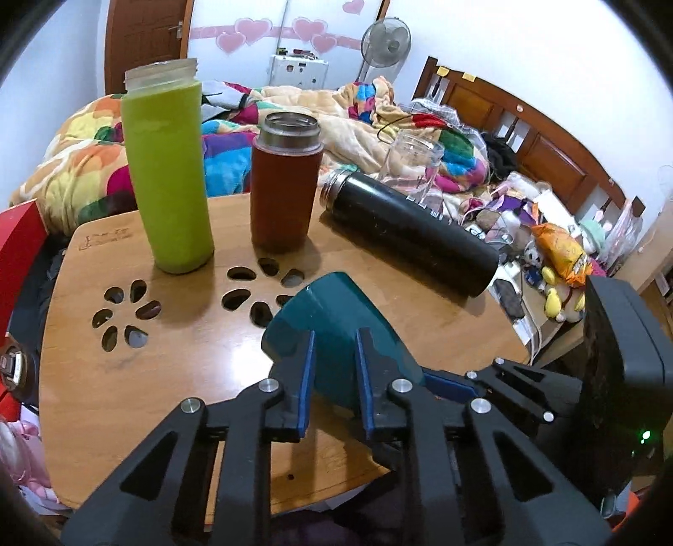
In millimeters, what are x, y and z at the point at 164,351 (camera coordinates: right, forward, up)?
(-135, 162, -63)

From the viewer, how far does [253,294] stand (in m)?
0.218

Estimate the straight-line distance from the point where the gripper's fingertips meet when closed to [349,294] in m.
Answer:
0.026

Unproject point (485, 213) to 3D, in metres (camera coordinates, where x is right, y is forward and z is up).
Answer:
(0.497, 0.751, 0.196)

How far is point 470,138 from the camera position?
2.359ft

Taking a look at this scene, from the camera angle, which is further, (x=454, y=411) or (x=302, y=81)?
(x=302, y=81)

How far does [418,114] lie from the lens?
0.715 meters

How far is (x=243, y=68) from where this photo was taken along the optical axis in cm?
145.0

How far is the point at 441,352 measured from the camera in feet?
0.728

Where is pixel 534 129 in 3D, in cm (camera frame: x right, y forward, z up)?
(93.1, 80.7, 66.8)

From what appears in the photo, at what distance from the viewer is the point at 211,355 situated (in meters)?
0.173

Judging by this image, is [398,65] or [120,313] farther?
[398,65]

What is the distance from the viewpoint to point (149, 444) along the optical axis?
0.047 m

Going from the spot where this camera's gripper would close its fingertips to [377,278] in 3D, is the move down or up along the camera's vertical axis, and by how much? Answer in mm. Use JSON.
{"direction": "up", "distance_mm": 28}

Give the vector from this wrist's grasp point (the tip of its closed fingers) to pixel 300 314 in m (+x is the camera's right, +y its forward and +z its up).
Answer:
(-0.018, 0.001, 0.013)

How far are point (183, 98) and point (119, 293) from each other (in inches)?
7.34

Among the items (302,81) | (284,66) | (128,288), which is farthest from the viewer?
(302,81)

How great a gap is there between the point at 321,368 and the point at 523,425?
0.127 m

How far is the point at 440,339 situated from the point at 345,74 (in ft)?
7.693

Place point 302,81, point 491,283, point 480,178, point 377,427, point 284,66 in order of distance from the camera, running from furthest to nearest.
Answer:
point 302,81, point 284,66, point 480,178, point 491,283, point 377,427

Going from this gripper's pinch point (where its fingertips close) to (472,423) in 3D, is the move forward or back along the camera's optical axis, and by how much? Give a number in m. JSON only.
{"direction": "back", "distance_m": 0.070}

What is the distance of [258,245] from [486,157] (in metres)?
0.877

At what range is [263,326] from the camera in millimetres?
204

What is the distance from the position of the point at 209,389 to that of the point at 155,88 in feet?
0.672

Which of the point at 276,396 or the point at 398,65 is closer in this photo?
the point at 276,396

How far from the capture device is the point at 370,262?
0.276 m

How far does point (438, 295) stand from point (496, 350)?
0.096 meters
